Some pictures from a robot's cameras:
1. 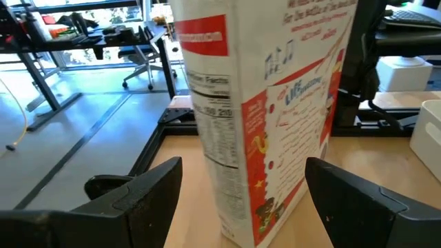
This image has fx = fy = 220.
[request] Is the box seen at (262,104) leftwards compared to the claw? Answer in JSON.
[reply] {"estimate": false}
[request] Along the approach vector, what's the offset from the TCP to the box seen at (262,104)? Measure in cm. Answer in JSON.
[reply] {"estimate_cm": 5.8}
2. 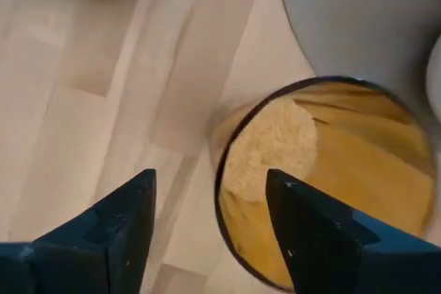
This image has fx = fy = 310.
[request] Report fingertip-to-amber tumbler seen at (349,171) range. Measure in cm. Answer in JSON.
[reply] {"estimate_cm": 23.4}
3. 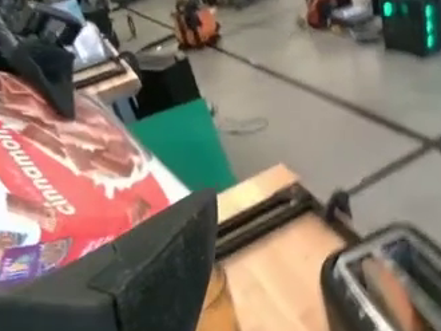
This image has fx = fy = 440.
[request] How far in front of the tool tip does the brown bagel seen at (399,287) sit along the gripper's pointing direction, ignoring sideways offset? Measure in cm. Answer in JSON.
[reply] {"estimate_cm": 26.0}
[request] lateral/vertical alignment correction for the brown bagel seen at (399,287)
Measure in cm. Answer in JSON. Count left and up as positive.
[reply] {"left_cm": -10.1, "up_cm": -23.5}
